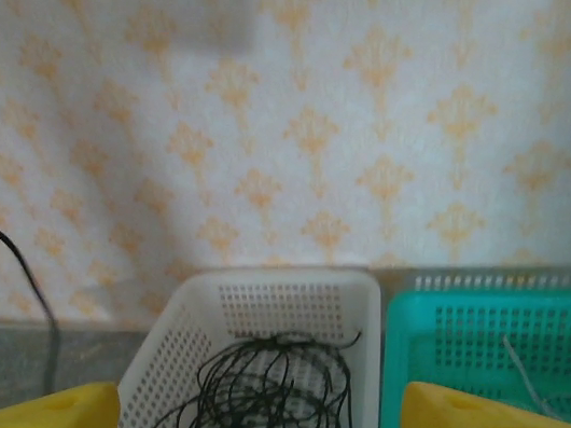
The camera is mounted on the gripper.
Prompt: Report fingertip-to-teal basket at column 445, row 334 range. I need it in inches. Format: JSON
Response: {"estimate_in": 17.0}

